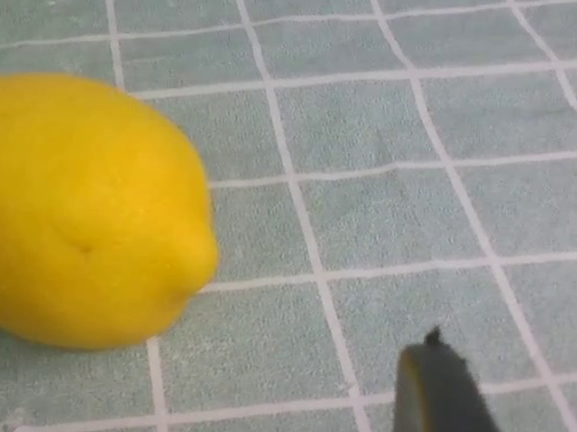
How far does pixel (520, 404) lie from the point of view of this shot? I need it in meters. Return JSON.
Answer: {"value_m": 0.269}
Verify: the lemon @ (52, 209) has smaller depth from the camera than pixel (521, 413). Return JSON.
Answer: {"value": true}
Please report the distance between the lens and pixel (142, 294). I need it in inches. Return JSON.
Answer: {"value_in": 9.4}
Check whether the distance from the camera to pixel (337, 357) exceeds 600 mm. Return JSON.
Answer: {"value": false}
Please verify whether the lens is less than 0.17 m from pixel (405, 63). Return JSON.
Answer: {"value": false}
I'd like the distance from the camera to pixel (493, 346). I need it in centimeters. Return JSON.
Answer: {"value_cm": 28.0}
